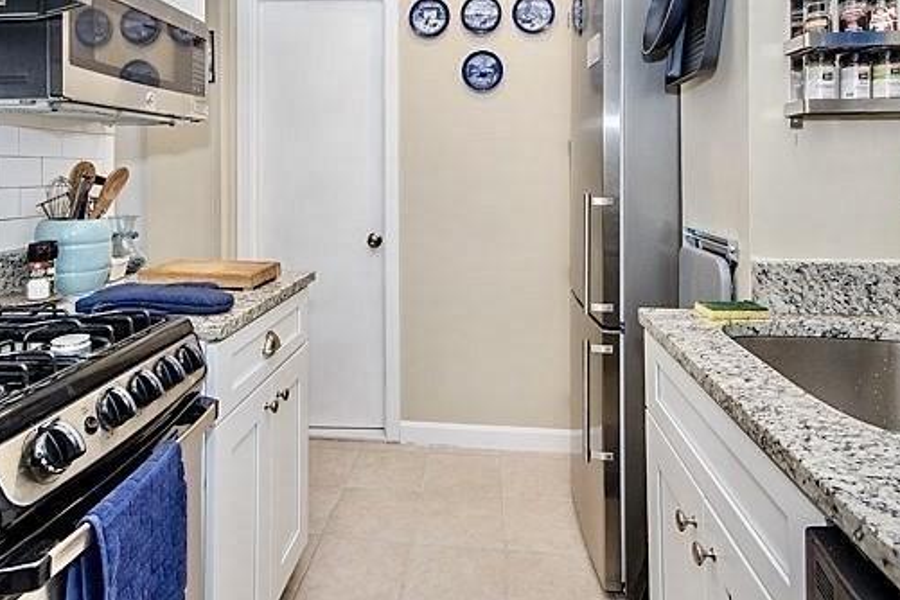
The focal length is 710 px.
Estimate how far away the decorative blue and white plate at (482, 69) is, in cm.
324.8
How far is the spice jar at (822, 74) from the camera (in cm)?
143.4
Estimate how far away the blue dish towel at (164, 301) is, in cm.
163.8
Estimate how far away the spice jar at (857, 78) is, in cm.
142.8
